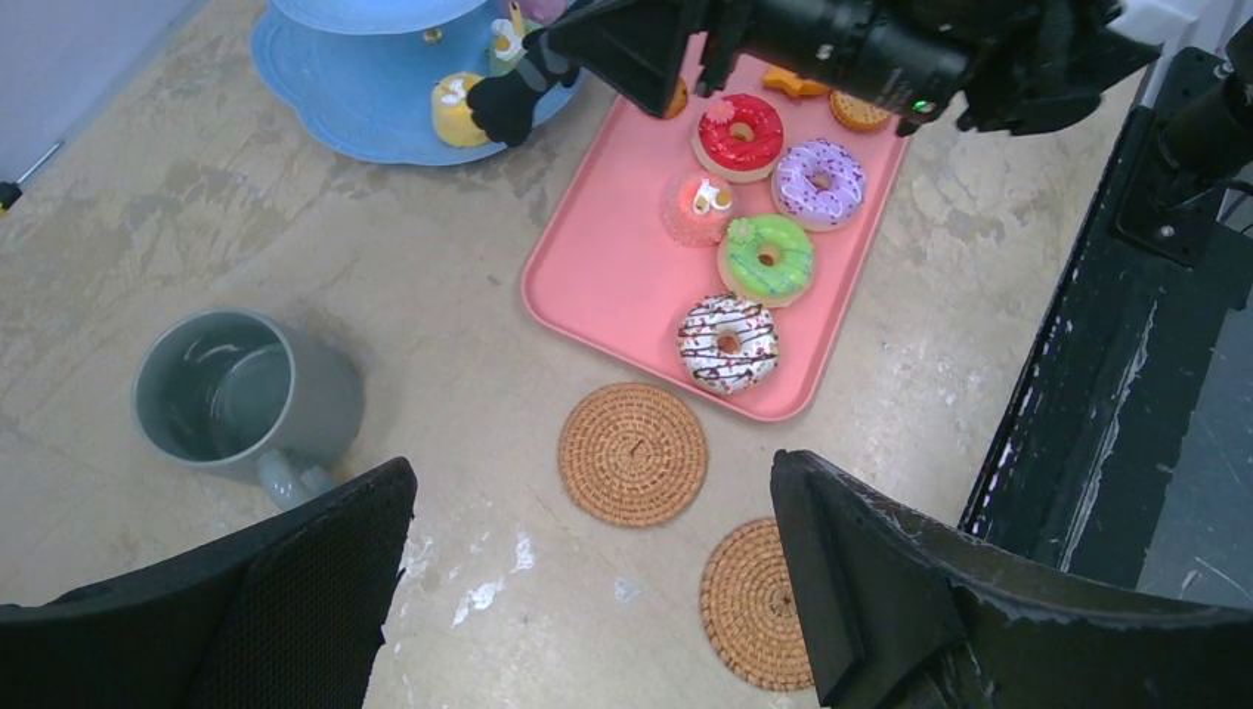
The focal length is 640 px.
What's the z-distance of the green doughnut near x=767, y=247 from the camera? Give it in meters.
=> 0.452 m
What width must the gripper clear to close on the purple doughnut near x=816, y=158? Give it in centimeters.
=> 6.5 cm
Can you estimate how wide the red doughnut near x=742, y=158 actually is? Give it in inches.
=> 2.5 in
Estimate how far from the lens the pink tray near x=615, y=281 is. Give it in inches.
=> 18.3 in
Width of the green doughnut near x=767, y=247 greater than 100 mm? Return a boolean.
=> False
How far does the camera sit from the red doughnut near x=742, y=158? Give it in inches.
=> 18.2 in
